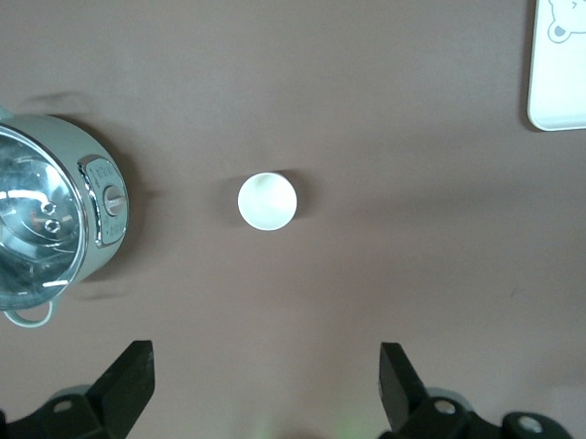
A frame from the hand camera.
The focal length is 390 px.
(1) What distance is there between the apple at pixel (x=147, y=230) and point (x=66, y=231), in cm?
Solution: This photo doesn't show any apple.
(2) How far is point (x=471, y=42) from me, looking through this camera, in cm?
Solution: roughly 52.5cm
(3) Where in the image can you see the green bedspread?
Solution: The camera can't see the green bedspread from here.
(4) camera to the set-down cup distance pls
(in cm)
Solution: roughly 50.7cm
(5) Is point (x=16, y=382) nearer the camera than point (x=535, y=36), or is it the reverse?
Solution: point (x=535, y=36)
